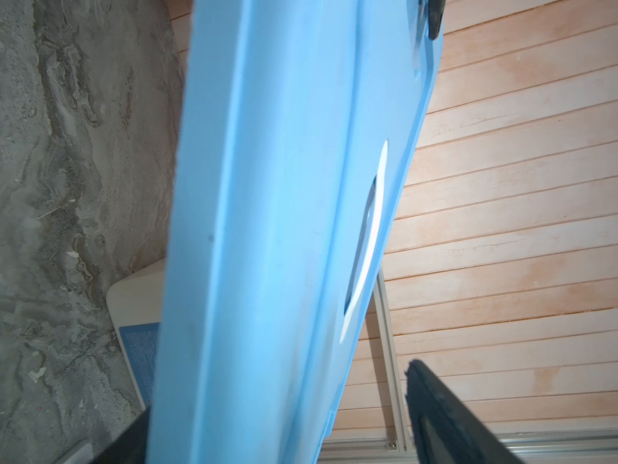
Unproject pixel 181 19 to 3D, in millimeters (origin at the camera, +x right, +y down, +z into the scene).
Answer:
(-297, -465, 590)

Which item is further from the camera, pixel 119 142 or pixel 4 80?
pixel 119 142

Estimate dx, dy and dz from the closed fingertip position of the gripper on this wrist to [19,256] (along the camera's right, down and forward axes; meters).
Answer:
(-0.287, -0.026, 0.159)

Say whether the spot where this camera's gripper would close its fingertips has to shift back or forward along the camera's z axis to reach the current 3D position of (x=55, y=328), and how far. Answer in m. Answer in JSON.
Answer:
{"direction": "forward", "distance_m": 0.180}

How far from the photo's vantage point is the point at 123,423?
1.091ft

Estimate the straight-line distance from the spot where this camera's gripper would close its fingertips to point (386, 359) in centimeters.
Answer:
62.5

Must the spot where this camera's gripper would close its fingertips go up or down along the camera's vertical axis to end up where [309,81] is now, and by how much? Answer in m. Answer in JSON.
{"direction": "up", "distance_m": 0.075}

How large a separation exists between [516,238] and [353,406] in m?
0.58

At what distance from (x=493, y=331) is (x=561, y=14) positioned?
2.170 feet

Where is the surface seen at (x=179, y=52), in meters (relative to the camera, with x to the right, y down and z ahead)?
(-0.309, -0.400, 0.603)

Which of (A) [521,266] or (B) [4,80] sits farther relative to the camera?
(A) [521,266]

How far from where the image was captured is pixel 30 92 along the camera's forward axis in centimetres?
28.4

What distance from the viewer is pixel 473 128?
1.925ft

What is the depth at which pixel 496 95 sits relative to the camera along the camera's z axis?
0.57 m

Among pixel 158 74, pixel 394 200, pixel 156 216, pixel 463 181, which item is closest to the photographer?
pixel 394 200

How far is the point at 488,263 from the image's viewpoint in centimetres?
63.2

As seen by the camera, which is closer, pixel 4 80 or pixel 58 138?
pixel 4 80

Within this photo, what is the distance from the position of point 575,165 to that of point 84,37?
943 mm

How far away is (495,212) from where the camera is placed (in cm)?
61.2

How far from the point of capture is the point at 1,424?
0.736 feet

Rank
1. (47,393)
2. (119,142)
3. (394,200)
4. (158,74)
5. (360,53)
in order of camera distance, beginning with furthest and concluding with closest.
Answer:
(158,74)
(119,142)
(47,393)
(394,200)
(360,53)

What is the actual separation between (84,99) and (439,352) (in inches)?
33.75

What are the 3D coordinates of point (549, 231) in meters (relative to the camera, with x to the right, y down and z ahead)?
(0.554, -0.001, 0.606)

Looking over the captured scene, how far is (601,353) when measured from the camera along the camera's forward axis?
2.065ft

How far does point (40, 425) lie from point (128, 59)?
0.49 meters

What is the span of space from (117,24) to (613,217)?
1055mm

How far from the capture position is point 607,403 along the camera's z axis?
64.0 cm
